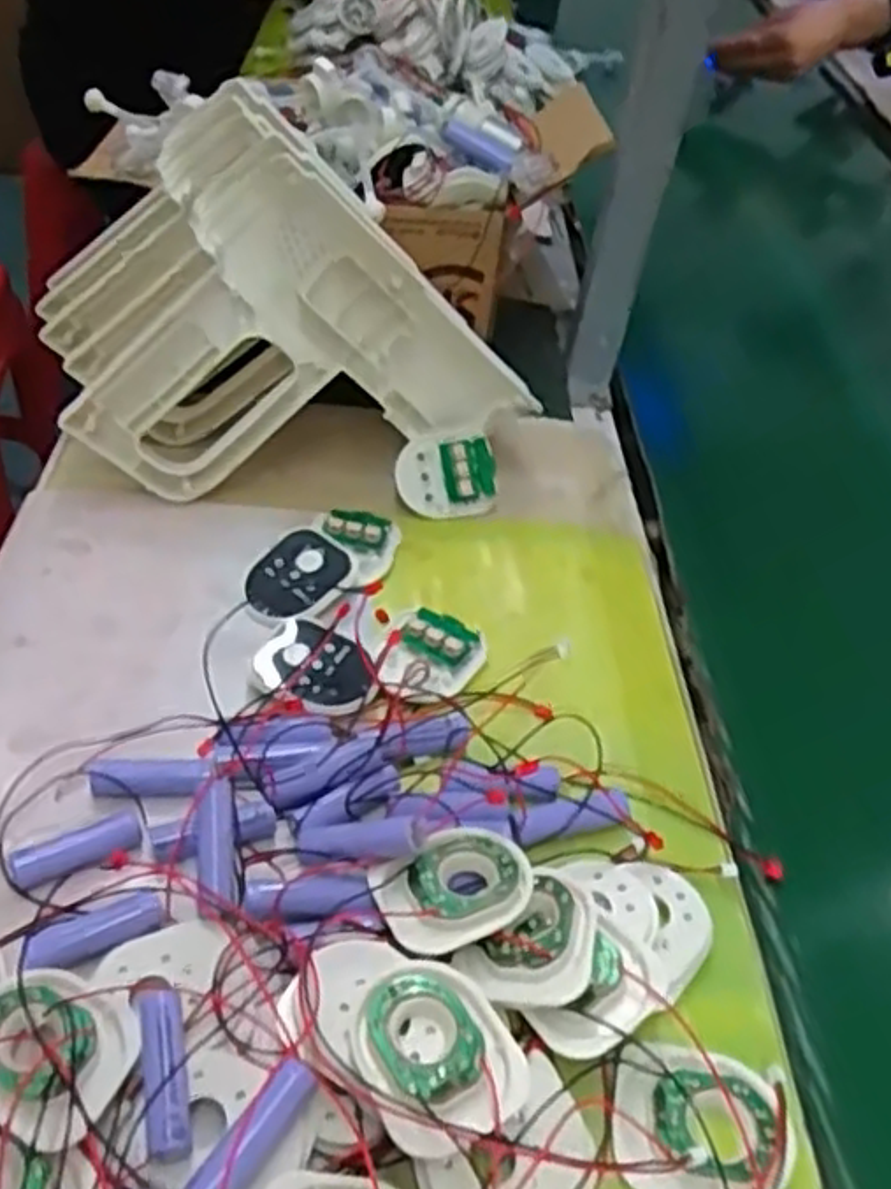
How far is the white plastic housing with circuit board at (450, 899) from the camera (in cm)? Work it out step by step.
Opposite edges: (385, 923), (526, 856)
Real size ≈ 5.7 cm
Size in the image = sqrt((526 - 385)^2 + (923 - 856)^2) = 156 px
Focal length ≈ 1030 px
Distance from the camera = focal length * real size / size in the image = 1030 * 5.7 / 156 = 37.6 cm
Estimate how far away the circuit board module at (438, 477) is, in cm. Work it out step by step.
Opposite edges: (393, 475), (497, 475)
Real size ≈ 5.8 cm
Size in the image = 497 - 393 = 104 px
Distance from the camera = focal length * real size / size in the image = 1030 * 5.8 / 104 = 57.4 cm
